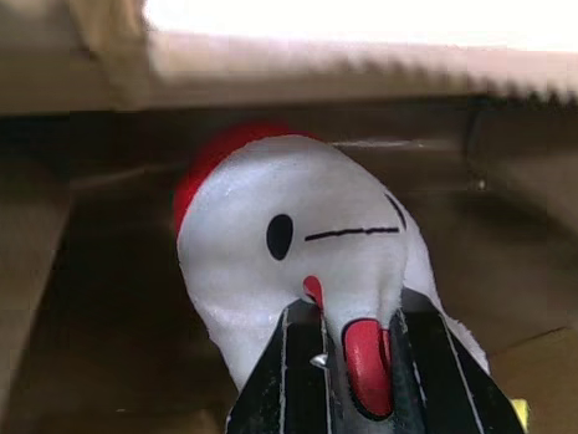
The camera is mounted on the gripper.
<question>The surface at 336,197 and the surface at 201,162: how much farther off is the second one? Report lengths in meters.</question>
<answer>0.024 m behind.</answer>
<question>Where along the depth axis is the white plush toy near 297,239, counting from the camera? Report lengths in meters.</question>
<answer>The white plush toy near 297,239 sits about 0.099 m away.</answer>
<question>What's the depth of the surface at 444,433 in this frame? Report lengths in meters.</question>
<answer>0.061 m from the camera.</answer>
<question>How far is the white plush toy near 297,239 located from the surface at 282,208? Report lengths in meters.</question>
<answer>Roughly 0.009 m in a straight line.</answer>
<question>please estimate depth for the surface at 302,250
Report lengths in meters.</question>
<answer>About 0.097 m.</answer>
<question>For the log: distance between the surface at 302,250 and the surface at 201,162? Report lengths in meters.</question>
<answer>Around 0.043 m.</answer>
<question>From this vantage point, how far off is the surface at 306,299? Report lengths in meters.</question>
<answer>0.093 m from the camera.</answer>
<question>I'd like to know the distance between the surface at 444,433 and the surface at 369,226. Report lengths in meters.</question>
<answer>Roughly 0.043 m.</answer>
